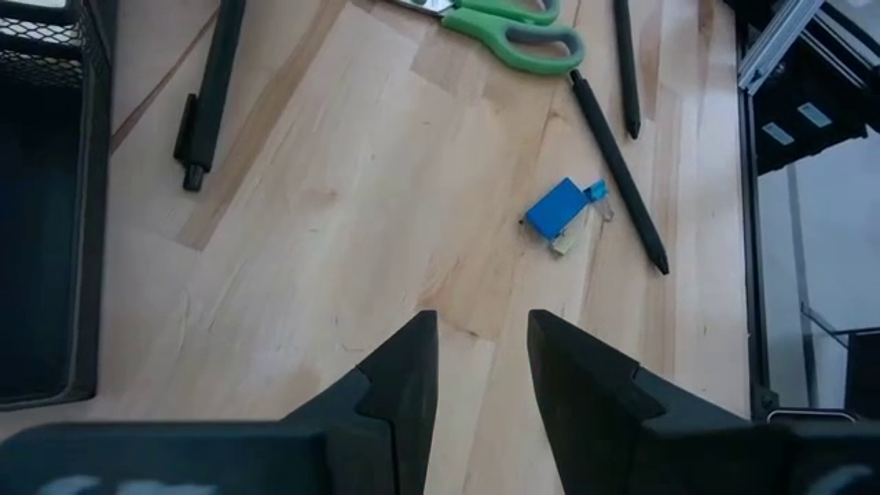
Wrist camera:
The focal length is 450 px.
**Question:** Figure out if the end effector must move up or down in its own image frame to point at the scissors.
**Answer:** up

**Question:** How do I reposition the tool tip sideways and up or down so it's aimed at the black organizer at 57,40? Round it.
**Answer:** left 0.14 meters, then up 0.07 meters

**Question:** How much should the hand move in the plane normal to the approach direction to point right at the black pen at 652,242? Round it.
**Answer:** right 0.12 meters, then down 0.03 meters

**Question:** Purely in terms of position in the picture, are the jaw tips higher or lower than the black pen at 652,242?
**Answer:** lower

